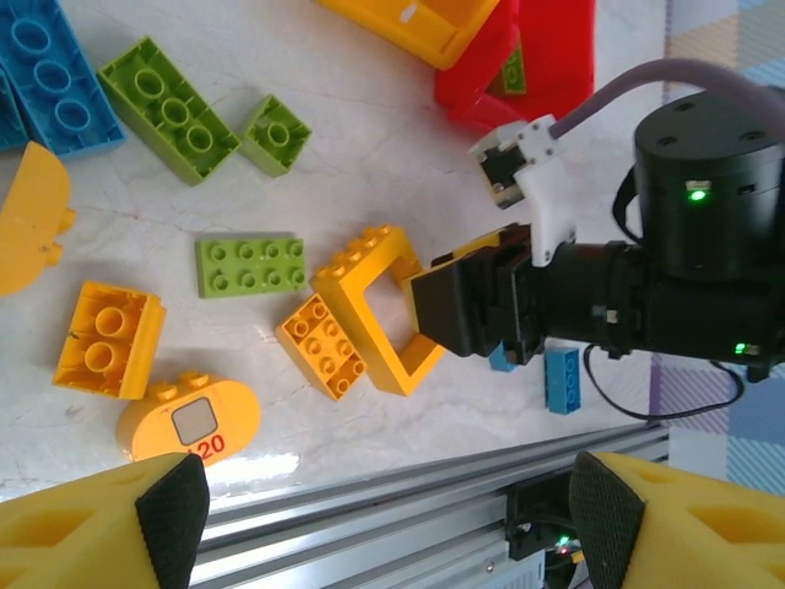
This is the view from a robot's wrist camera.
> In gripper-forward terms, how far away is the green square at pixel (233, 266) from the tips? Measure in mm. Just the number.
178
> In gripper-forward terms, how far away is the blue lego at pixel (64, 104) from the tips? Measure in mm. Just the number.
150
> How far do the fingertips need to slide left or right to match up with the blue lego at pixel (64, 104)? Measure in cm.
left: 13.7
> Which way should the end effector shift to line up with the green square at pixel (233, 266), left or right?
left
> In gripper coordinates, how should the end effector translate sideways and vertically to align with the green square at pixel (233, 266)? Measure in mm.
left: 84, down: 30
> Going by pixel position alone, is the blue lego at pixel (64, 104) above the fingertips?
yes
